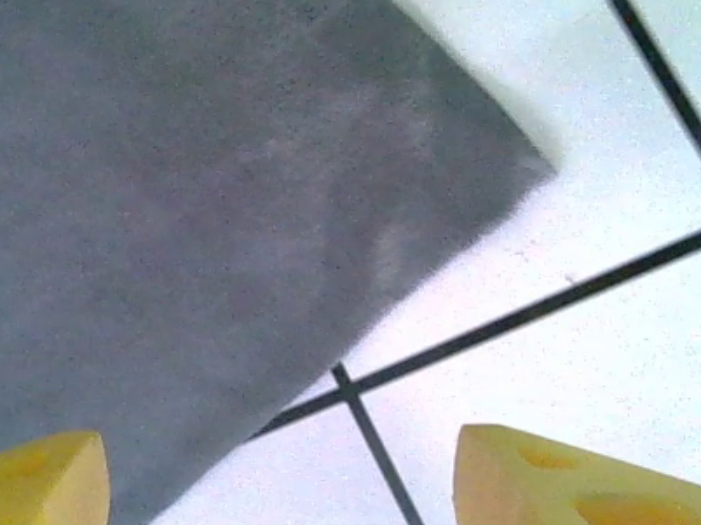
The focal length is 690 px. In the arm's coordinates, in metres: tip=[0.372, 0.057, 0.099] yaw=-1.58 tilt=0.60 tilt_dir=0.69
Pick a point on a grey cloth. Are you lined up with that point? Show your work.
Grey cloth: at (81, 150)
Spot straight below the gripper: (416, 338)
Gap right in the picture ≈ -0.099 m
Gap up in the picture ≈ 0.051 m
Picture right, in the arm's axes = (cos(yaw), sin(yaw)) = (cos(-1.58), sin(-1.58)) = (-0.009, -1.000)
Picture up, in the arm's axes = (-sin(yaw), cos(yaw)) = (1.000, -0.009)
Move = gap right × picture right + gap up × picture up = -0.099 × (-0.009, -1.000) + 0.051 × (1.000, -0.009) = (0.052, 0.099) m
Goal = tip + move = (0.372, 0.057) + (0.052, 0.099) = (0.424, 0.156) m
Distance to move = √(0.052² + 0.099²) = 0.112 m
Lined up (within 0.02 m)? 0.112 ≥ 0.02, so no
